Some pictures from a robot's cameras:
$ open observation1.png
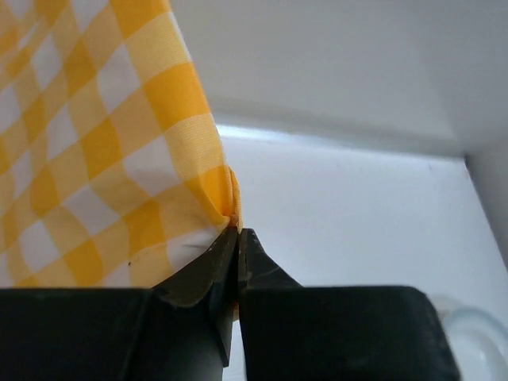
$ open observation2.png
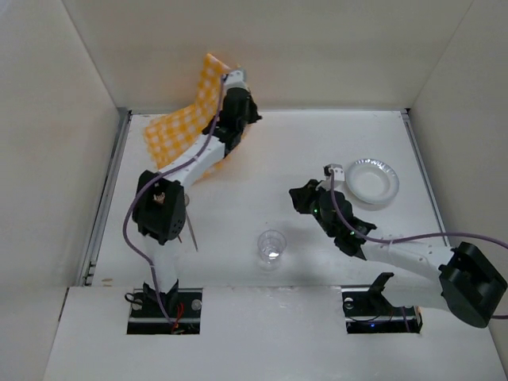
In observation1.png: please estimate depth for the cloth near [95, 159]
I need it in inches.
6.2
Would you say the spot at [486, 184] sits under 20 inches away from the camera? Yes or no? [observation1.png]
no
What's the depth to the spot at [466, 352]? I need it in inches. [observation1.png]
18.0
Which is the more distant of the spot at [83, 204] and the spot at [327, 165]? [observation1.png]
spot at [327, 165]
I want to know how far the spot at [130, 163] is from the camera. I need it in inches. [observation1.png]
5.8
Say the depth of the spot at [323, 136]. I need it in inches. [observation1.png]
19.5
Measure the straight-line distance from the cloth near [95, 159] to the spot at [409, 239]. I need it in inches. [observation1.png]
18.7
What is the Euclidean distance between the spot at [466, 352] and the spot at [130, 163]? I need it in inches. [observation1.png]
21.4
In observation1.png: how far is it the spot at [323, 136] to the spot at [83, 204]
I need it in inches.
15.8
